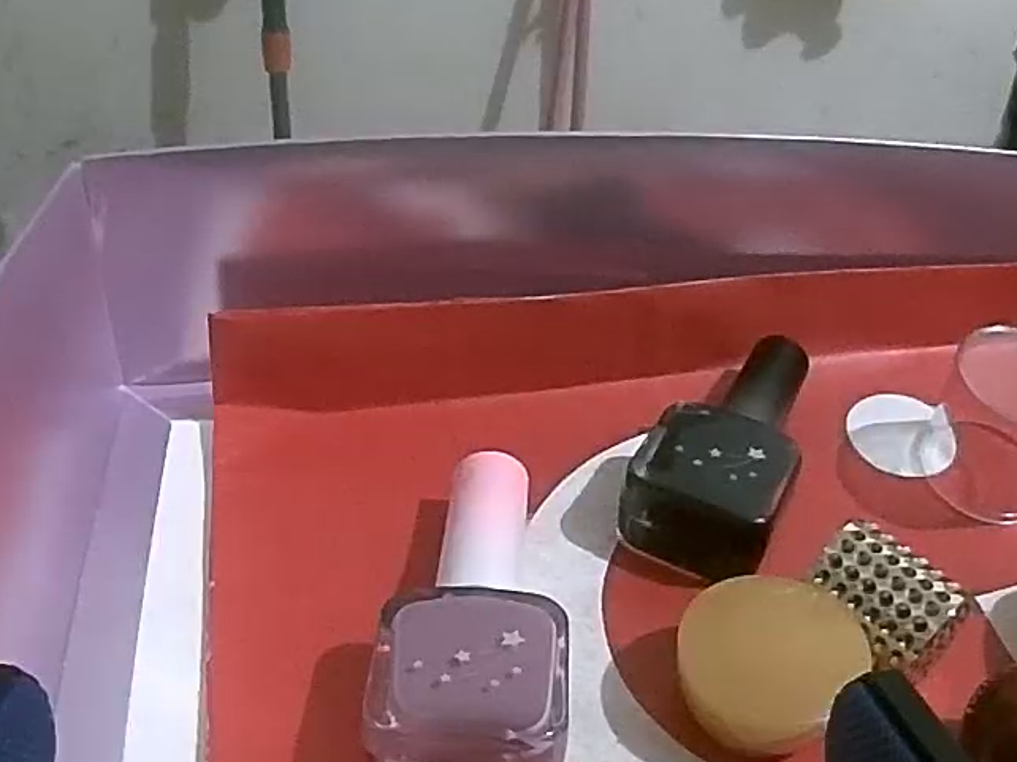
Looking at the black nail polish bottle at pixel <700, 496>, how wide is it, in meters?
0.033 m

